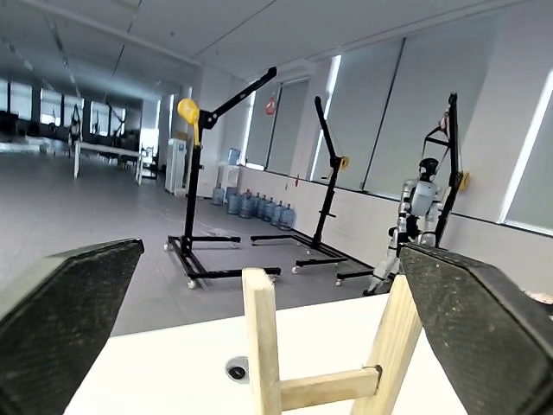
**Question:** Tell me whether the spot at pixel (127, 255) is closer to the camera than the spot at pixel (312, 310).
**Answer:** yes

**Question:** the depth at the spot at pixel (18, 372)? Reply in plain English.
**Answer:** From the viewpoint of this photo, the spot at pixel (18, 372) is 4.7 cm away.

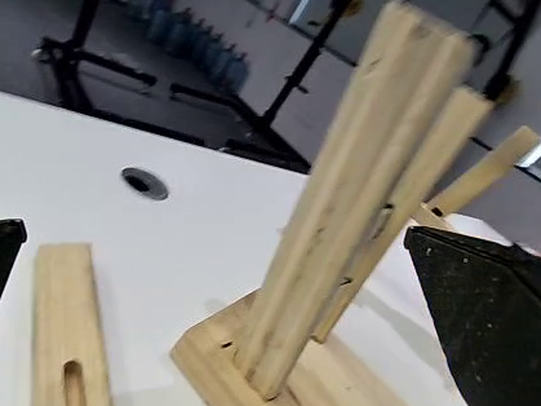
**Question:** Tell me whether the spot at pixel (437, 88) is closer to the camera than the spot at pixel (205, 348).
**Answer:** yes

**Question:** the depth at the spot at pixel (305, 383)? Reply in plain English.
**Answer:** From the viewpoint of this photo, the spot at pixel (305, 383) is 28.2 cm away.

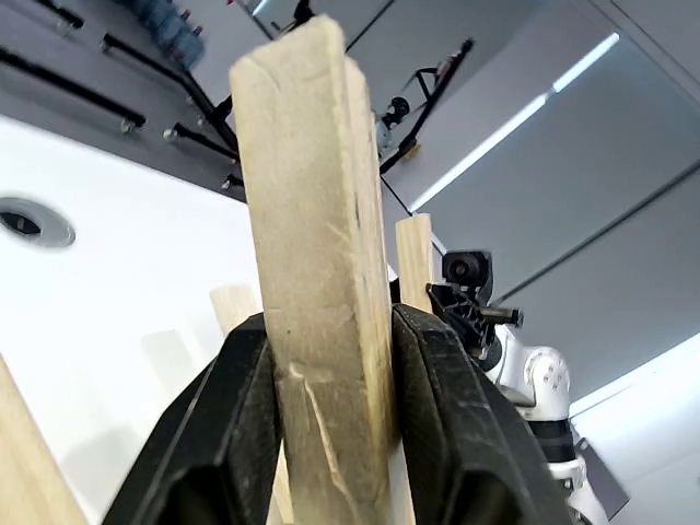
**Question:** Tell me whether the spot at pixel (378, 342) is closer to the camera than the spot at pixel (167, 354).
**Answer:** yes

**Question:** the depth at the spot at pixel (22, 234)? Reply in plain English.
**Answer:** From the viewpoint of this photo, the spot at pixel (22, 234) is 25.8 cm away.

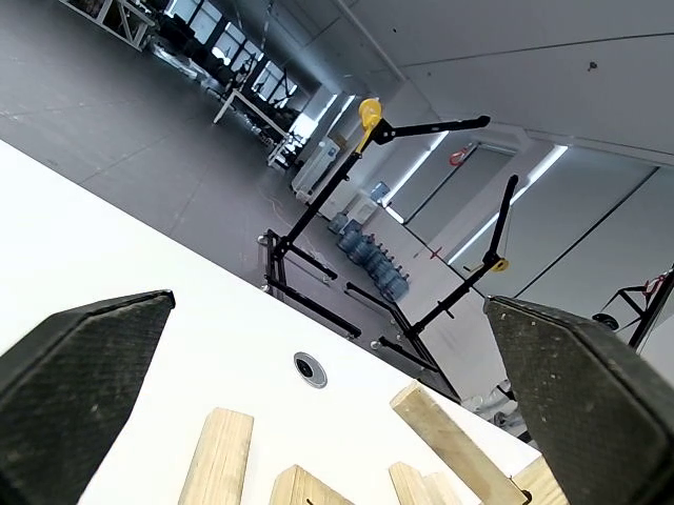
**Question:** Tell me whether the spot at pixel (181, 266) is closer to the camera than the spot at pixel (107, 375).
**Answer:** no

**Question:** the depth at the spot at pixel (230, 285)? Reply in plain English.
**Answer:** From the viewpoint of this photo, the spot at pixel (230, 285) is 45.4 cm away.

